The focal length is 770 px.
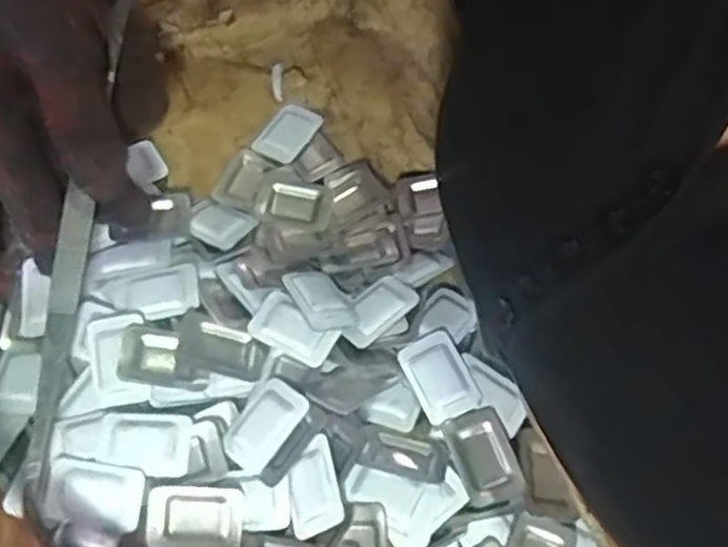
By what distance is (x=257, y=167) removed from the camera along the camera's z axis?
16.49 inches

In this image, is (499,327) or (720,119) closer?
(720,119)

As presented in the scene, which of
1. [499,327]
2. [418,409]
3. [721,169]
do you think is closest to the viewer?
[721,169]

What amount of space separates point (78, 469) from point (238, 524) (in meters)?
0.073

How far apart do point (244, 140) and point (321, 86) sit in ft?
0.183

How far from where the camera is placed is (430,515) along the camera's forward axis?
329 millimetres

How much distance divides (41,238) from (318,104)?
0.183m

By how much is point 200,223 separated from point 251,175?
42 mm

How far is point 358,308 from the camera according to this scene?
0.372 meters

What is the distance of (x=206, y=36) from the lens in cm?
45.1

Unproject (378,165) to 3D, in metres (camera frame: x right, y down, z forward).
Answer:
(0.008, -0.061, 0.436)

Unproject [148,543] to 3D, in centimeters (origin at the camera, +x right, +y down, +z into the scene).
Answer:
(-9.1, 11.4, 32.7)

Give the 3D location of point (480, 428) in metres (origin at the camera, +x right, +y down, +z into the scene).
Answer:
(0.052, 0.070, 0.348)

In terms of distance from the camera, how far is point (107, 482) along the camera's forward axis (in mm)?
330

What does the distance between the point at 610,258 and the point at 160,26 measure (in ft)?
1.003

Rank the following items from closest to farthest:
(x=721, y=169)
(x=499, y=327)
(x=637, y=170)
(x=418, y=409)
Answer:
(x=721, y=169) → (x=637, y=170) → (x=499, y=327) → (x=418, y=409)

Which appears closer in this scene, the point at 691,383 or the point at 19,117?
the point at 691,383

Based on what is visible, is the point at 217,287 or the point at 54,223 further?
the point at 217,287

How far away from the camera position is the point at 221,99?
44.3 cm

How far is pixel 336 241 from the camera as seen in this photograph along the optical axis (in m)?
0.400

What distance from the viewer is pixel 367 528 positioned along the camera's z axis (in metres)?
0.330

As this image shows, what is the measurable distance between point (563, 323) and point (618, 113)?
0.075 meters

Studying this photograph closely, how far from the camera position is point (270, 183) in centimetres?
41.2
